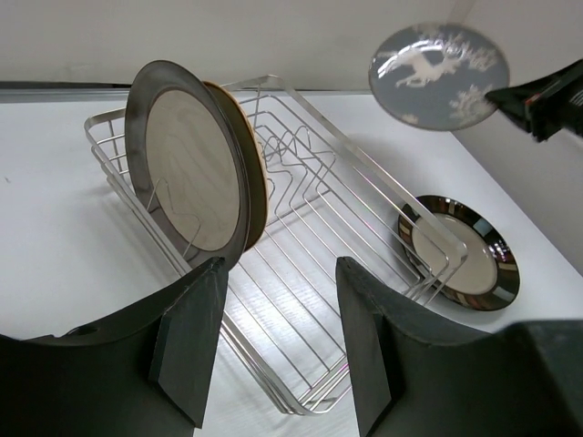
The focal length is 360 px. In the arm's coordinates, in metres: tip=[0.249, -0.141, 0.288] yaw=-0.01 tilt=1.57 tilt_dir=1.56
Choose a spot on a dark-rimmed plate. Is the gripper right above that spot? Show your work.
Dark-rimmed plate: pixel (185, 157)
Spot straight below the gripper: (211, 407)
Gap right in the picture ≈ -0.068 m
Gap up in the picture ≈ 0.202 m
Picture right, in the arm's axes = (cos(yaw), sin(yaw)) = (cos(-0.01), sin(-0.01)) = (1.000, -0.010)
Picture up, in the arm's axes = (-sin(yaw), cos(yaw)) = (0.010, 1.000)
Move = gap right * picture right + gap up * picture up = -0.068 * (1.000, -0.010) + 0.202 * (0.010, 1.000) = (-0.066, 0.203) m
Target = tip + move = (0.249, -0.141) + (-0.066, 0.203) = (0.183, 0.062) m
Length of the move = sqrt((-0.066)^2 + 0.203^2) = 0.213 m
Lined up (within 0.02 m)? 0.213 >= 0.02, so no
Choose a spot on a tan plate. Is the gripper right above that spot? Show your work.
Tan plate: pixel (250, 146)
Spot straight below the gripper: (211, 407)
Gap right in the picture ≈ -0.009 m, ignoring height (the point only appears right of the landing spot because of the viewpoint)
Gap up in the picture ≈ 0.178 m
Picture right, in the arm's axes = (cos(yaw), sin(yaw)) = (cos(-0.01), sin(-0.01)) = (1.000, -0.010)
Picture up, in the arm's axes = (-sin(yaw), cos(yaw)) = (0.010, 1.000)
Move = gap right * picture right + gap up * picture up = -0.009 * (1.000, -0.010) + 0.178 * (0.010, 1.000) = (-0.007, 0.178) m
Target = tip + move = (0.249, -0.141) + (-0.007, 0.178) = (0.242, 0.037) m
Length of the move = sqrt((-0.007)^2 + 0.178^2) = 0.178 m
Lined up (within 0.02 m)? 0.178 >= 0.02, so no
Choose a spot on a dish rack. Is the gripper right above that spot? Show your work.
Dish rack: pixel (334, 202)
Spot straight below the gripper: (211, 407)
Gap right in the picture ≈ 0.158 m
Gap up in the picture ≈ 0.316 m
Picture right, in the arm's axes = (cos(yaw), sin(yaw)) = (cos(-0.01), sin(-0.01)) = (1.000, -0.010)
Picture up, in the arm's axes = (-sin(yaw), cos(yaw)) = (0.010, 1.000)
Move = gap right * picture right + gap up * picture up = 0.158 * (1.000, -0.010) + 0.316 * (0.010, 1.000) = (0.161, 0.314) m
Target = tip + move = (0.249, -0.141) + (0.161, 0.314) = (0.410, 0.173) m
Length of the move = sqrt(0.161^2 + 0.314^2) = 0.353 m
Lined up (within 0.02 m)? 0.353 >= 0.02, so no
